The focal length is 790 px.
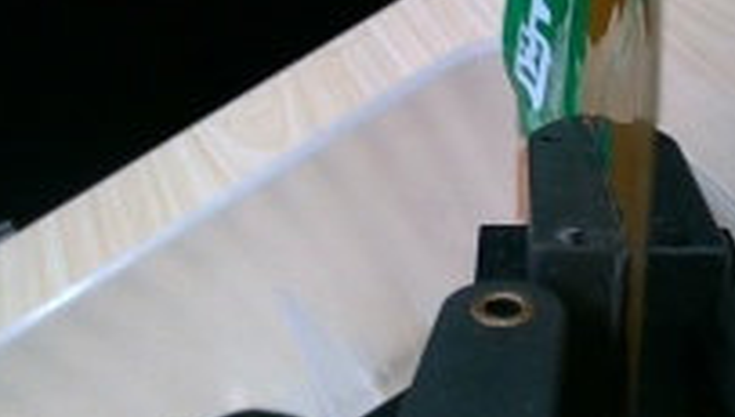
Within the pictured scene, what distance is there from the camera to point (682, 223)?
0.245 feet

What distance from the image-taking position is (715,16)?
0.992 feet

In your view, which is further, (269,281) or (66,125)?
(66,125)

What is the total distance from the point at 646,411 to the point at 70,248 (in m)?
0.340

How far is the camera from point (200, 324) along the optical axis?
23.5 centimetres

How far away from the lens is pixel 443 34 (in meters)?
0.363

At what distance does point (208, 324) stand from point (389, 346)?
62mm

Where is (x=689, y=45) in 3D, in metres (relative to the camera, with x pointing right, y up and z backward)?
(0.131, 0.066, -0.300)

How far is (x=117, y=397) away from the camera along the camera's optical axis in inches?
9.45

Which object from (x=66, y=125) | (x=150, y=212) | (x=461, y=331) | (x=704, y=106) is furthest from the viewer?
(x=66, y=125)

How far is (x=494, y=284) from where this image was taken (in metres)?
0.075

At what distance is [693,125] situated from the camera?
278 millimetres

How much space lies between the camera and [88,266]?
368mm

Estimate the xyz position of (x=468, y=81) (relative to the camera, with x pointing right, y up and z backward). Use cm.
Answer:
(2.8, 3.5, -21.4)

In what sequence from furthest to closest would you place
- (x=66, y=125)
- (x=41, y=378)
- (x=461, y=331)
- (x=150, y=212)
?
(x=66, y=125)
(x=150, y=212)
(x=41, y=378)
(x=461, y=331)

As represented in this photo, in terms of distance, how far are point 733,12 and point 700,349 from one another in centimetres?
27.5

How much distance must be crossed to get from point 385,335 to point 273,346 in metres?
0.037

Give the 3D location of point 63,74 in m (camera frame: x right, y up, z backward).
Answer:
(-0.260, 0.120, -0.738)

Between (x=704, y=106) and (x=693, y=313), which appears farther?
(x=704, y=106)

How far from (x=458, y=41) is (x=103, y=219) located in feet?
0.582

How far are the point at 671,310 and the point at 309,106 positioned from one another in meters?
0.308

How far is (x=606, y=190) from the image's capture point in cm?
8.6

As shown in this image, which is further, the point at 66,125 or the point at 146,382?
the point at 66,125
